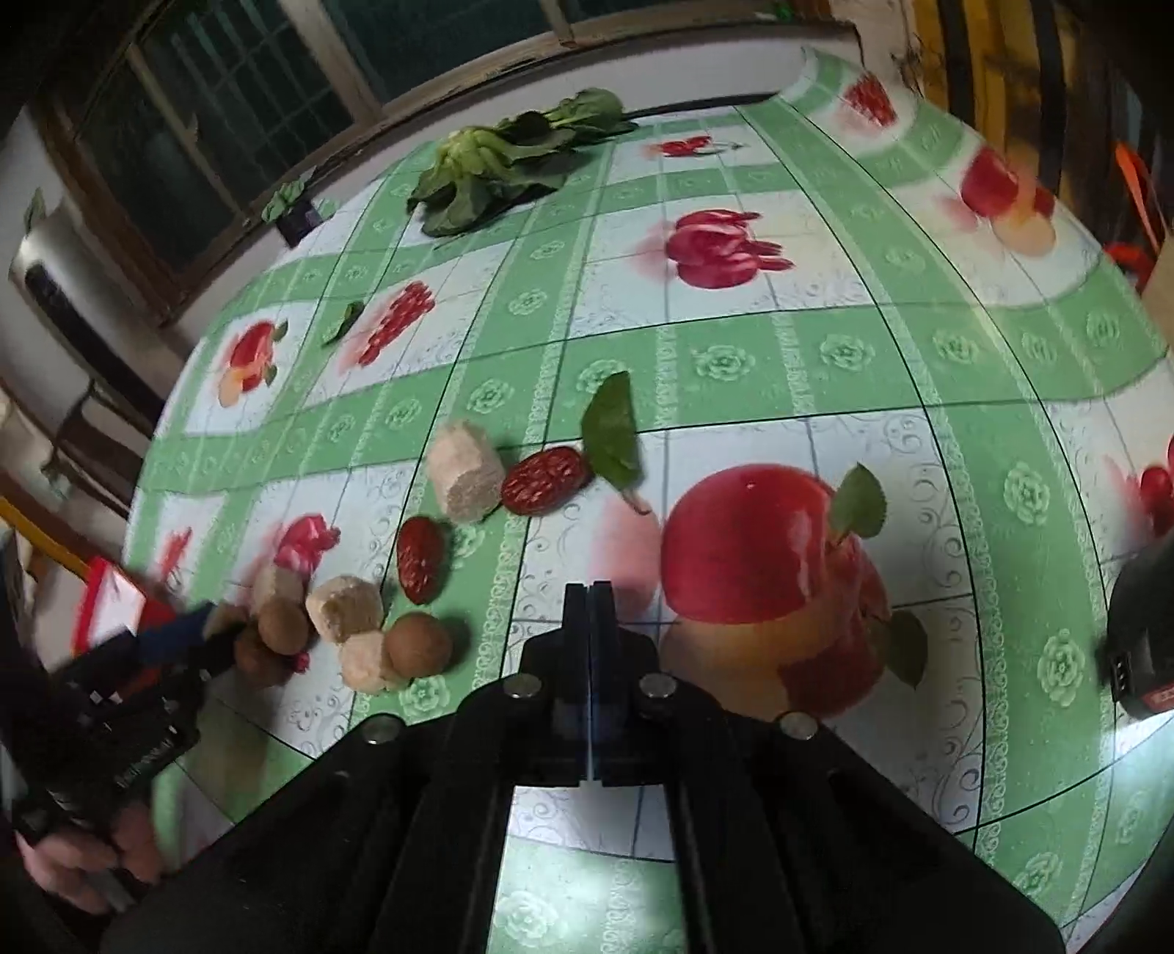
Prompt: Is the green leaf seen at x=858, y=505 farther from the camera than the chunk seen at x=467, y=472, or is it the other way around?
Response: the chunk

Prompt: What is the maximum extent of the wrinkled dark red date seen at x=548, y=478? No need to be exact.
Response: roughly 3 cm

Prompt: What would a ruler say the chunk seen at x=467, y=472 is, lengthwise? No need to be exact.
Response: roughly 4 cm

Prompt: How much jaw opening does the wrinkled dark red date seen at x=548, y=478 require? No need to be exact.
Response: roughly 2 cm

Prompt: Check whether the chunk seen at x=467, y=472 measures more than 1 cm from side to side. (yes/no)
Response: yes

